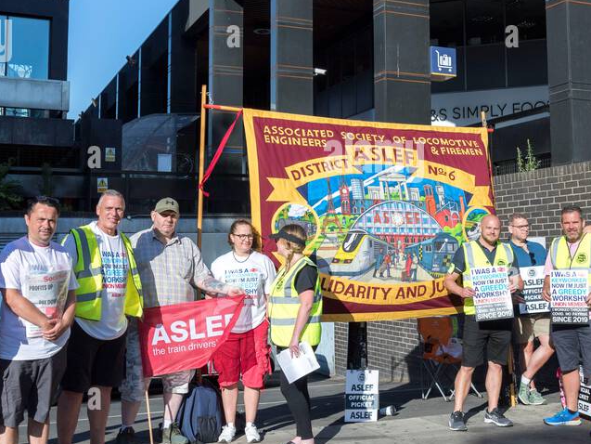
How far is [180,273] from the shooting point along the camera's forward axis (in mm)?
7145

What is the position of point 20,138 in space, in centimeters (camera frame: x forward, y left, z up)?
(2553, 874, 269)

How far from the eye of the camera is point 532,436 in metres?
7.11

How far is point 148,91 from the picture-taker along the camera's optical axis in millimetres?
39016

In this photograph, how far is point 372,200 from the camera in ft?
28.4

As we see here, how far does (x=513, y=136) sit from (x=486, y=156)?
4940mm

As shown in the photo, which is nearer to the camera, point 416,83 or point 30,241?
point 30,241

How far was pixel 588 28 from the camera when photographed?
11435 millimetres

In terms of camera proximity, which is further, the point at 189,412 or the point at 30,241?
the point at 189,412

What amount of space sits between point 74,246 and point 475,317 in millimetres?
3894

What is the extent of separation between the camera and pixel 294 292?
22.7 ft

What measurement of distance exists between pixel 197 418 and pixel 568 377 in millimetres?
3723

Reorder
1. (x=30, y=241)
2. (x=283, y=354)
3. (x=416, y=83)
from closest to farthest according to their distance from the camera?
(x=30, y=241), (x=283, y=354), (x=416, y=83)

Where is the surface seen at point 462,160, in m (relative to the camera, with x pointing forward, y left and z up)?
(9.43, -2.10, 0.78)

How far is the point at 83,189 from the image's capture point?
1928 centimetres

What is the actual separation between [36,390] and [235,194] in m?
14.1

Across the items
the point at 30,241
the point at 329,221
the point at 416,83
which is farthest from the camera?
the point at 416,83

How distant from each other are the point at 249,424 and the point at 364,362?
1.61 m

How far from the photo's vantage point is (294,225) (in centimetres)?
730

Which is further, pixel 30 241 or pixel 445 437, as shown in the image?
pixel 445 437

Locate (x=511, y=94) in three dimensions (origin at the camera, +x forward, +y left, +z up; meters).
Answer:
(27.01, -7.85, 4.64)

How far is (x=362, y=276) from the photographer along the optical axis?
8331 millimetres

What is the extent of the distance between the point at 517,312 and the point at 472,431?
1598 millimetres
